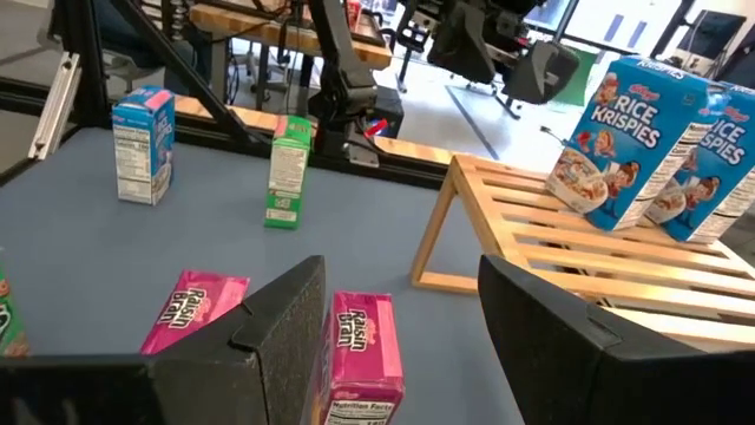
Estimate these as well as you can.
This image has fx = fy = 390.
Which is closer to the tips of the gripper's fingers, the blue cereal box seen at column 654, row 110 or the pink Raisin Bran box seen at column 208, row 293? pink Raisin Bran box
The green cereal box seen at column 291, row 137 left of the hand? yes
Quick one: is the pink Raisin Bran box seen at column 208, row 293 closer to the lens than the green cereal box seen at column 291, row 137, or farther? closer
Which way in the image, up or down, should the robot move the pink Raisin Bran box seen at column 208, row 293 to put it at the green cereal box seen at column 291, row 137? up
